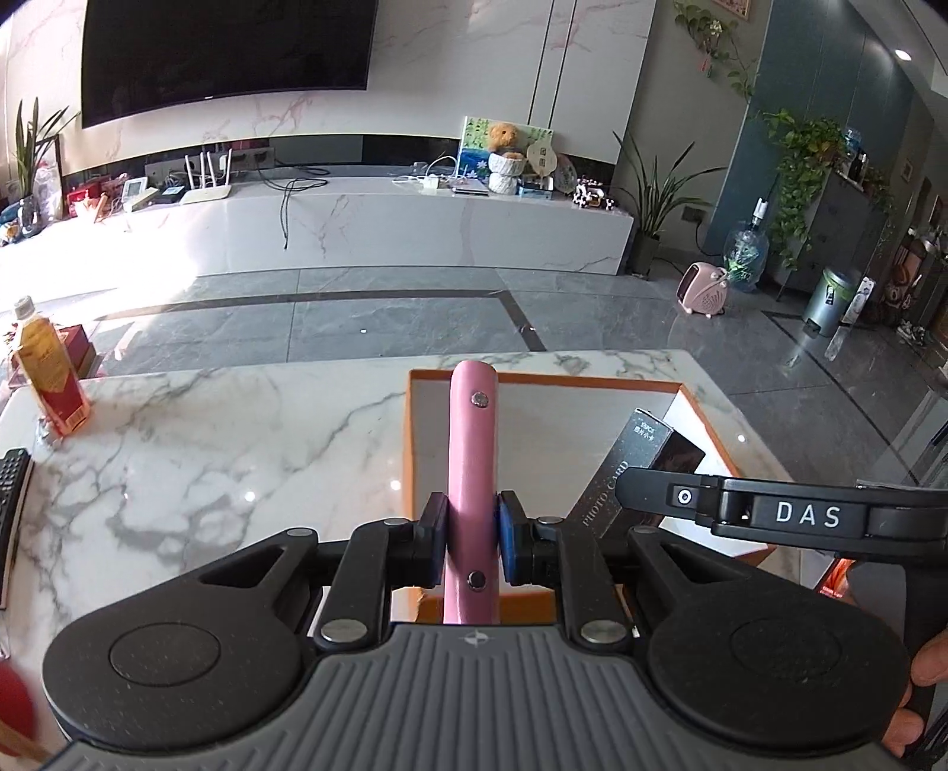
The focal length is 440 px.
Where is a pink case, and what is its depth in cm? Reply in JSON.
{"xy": [472, 601], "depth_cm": 12.5}
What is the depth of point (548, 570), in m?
0.098
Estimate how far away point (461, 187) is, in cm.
160.9
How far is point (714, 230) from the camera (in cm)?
219.1
